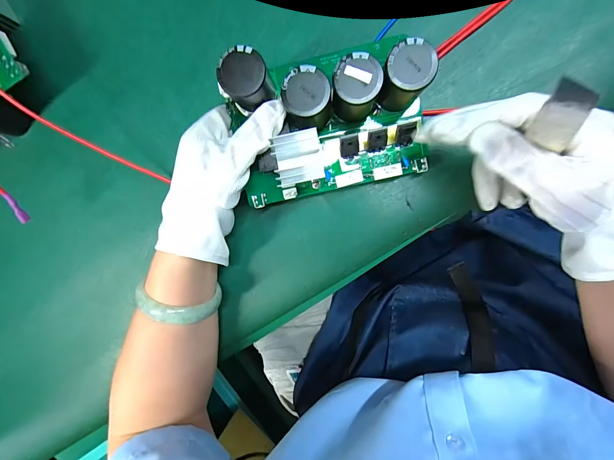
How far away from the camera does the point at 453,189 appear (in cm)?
28.1

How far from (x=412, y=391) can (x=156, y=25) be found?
408mm

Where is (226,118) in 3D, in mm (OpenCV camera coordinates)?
(-68, -94, 267)

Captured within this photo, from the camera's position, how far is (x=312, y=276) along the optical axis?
11.86 inches

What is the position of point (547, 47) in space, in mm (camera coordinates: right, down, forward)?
(197, -149, 259)

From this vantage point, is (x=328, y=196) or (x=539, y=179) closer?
(x=539, y=179)

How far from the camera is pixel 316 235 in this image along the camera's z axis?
299 millimetres

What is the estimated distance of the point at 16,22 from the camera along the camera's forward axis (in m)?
0.31

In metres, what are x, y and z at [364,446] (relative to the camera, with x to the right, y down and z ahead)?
(0.041, 0.156, 0.229)

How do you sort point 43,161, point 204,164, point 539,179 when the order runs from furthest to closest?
point 43,161 → point 204,164 → point 539,179

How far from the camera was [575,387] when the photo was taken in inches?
10.01

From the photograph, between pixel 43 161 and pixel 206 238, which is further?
pixel 43 161

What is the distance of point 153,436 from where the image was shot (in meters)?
0.27

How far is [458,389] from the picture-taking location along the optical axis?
25.6cm

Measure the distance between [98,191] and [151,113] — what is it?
9.8 cm

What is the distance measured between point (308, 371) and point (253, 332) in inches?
4.77

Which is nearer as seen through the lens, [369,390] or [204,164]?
[204,164]

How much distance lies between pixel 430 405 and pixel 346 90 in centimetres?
25.1

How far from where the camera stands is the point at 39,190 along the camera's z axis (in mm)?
325

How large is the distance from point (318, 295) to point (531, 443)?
19.4cm

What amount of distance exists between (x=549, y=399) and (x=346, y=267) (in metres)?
0.19

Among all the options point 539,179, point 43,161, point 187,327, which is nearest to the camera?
point 539,179

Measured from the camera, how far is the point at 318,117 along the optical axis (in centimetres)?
26.0
